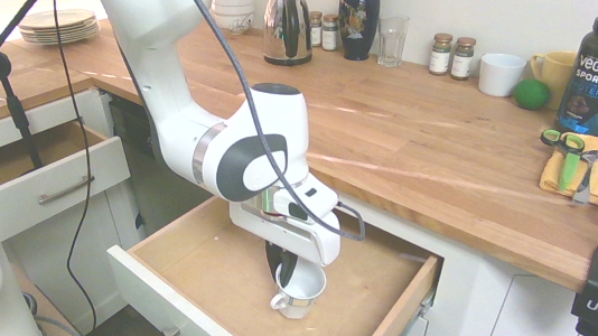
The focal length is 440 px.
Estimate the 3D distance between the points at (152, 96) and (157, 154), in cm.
8.8
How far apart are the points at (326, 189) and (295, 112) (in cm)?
13.1
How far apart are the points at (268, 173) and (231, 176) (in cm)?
5.2
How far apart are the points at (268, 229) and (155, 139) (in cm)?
22.3
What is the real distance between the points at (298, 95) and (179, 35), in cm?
19.4
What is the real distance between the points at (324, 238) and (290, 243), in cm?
7.5
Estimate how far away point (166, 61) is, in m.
0.522
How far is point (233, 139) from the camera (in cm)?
51.5
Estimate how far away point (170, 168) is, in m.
0.589
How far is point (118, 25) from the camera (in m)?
0.419
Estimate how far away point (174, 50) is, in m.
0.524
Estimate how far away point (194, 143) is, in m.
0.540
